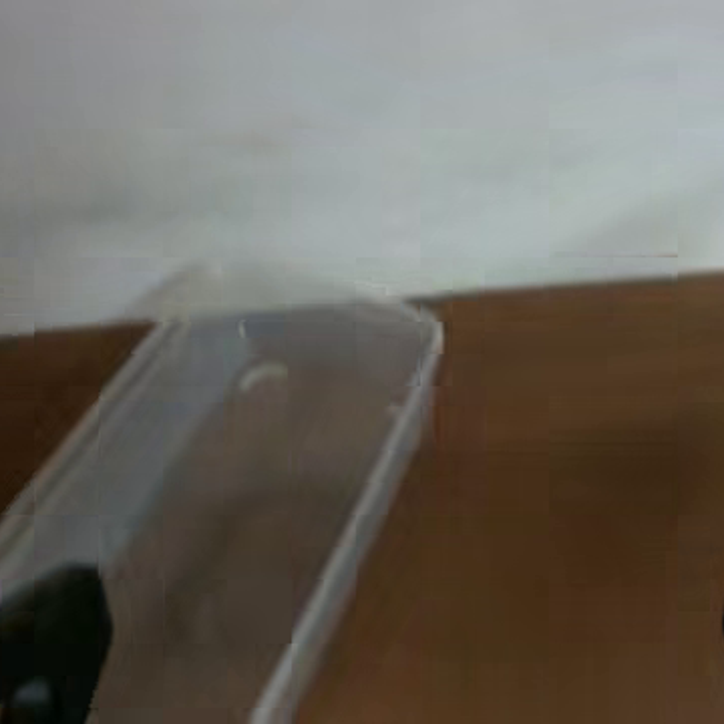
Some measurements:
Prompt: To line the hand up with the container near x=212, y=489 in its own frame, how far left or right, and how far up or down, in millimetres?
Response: 155 millimetres left; 224 millimetres down

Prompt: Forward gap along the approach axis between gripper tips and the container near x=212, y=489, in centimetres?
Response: 32.1 centimetres

